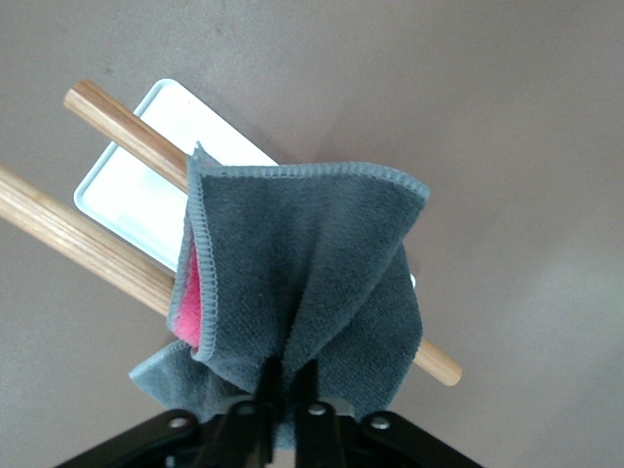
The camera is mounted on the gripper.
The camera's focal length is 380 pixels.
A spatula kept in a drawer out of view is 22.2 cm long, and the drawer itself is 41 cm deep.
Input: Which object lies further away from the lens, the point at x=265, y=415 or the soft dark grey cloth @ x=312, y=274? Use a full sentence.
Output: Of the point at x=265, y=415 and the soft dark grey cloth @ x=312, y=274, the camera is farther from the soft dark grey cloth @ x=312, y=274.
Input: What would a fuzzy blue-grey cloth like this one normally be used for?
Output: Wiping or drying things
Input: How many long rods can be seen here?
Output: Two
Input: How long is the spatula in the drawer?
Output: 22.2 cm
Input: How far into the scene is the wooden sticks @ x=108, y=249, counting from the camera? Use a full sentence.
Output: The depth at the wooden sticks @ x=108, y=249 is 14.3 centimeters.
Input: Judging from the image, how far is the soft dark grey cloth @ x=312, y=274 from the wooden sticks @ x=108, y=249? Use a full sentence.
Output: The soft dark grey cloth @ x=312, y=274 and the wooden sticks @ x=108, y=249 sit about 7.9 centimeters from each other.
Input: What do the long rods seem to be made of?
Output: Wood
